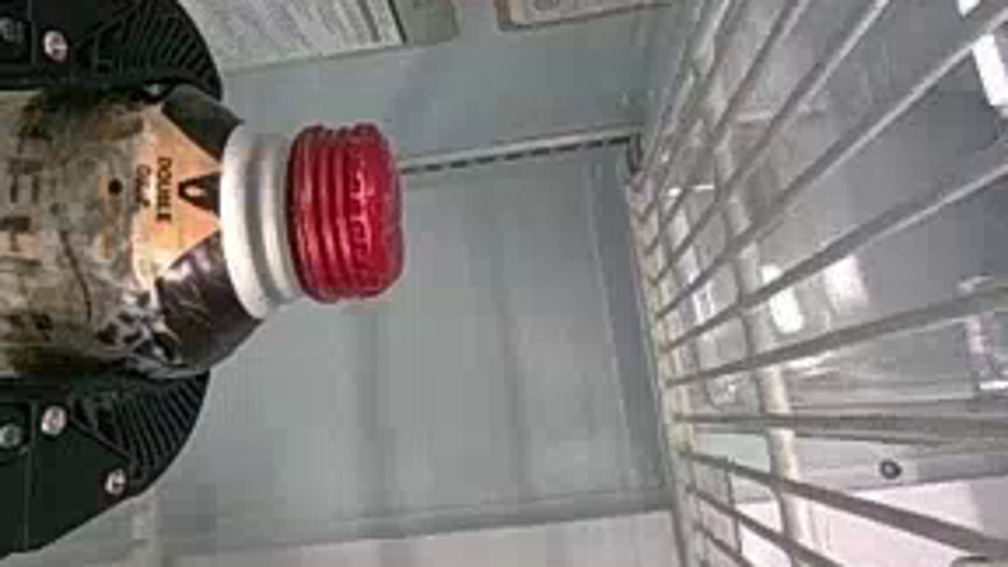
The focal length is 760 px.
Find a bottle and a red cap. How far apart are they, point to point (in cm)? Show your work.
Bottle: at (75, 232), depth ≈ 13.1 cm
Red cap: at (341, 169), depth ≈ 13.5 cm
Offset across the image ≈ 4.7 cm
Depth offset = 13.5 - 13.1 = 0.4 cm
Straight-line distance = √(offset across the image² + depth offset²) = √(4.7² + 0.4²) = 4.7 cm
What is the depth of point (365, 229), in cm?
13.5
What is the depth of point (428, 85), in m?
0.32
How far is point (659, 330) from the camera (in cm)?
38.4
